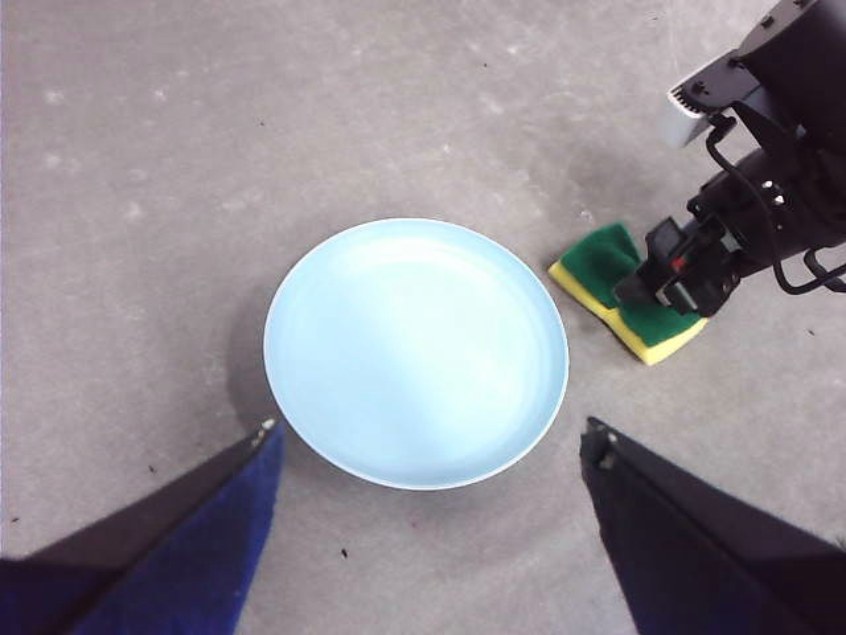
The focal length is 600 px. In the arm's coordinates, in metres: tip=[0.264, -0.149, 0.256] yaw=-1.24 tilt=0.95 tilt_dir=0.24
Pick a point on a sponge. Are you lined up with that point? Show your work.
Sponge: pixel (591, 267)
Going straight down, the gripper lands at: (382, 612)
Offset right in the image ~ 0.144 m
Offset up in the image ~ 0.229 m
Image right, in the arm's axes = (cos(yaw), sin(yaw)) = (cos(-1.24), sin(-1.24)) = (0.325, -0.946)
Image up, in the arm's axes = (-sin(yaw), cos(yaw)) = (0.946, 0.325)
Move = offset right * image right + offset up * image up = 0.144 * (0.325, -0.946) + 0.229 * (0.946, 0.325) = (0.263, -0.062) m
Goal = tip + move = (0.264, -0.149) + (0.263, -0.062) = (0.527, -0.211) m
Distance to move = sqrt(0.263**2 + (-0.062)**2) = 0.270 m
Lined up (within 0.02 m)? 0.270 >= 0.02, so no
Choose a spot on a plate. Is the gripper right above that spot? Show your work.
Plate: pixel (415, 343)
Going straight down, the gripper lands at: (382, 612)
Offset right in the image ~ 0.015 m
Offset up in the image ~ 0.169 m
Image right, in the arm's axes = (cos(yaw), sin(yaw)) = (cos(-1.24), sin(-1.24)) = (0.325, -0.946)
Image up, in the arm's axes = (-sin(yaw), cos(yaw)) = (0.946, 0.325)
Move = offset right * image right + offset up * image up = 0.015 * (0.325, -0.946) + 0.169 * (0.946, 0.325) = (0.165, 0.041) m
Goal = tip + move = (0.264, -0.149) + (0.165, 0.041) = (0.429, -0.108) m
Distance to move = sqrt(0.165**2 + 0.041**2) = 0.170 m
Lined up (within 0.02 m)? 0.170 >= 0.02, so no
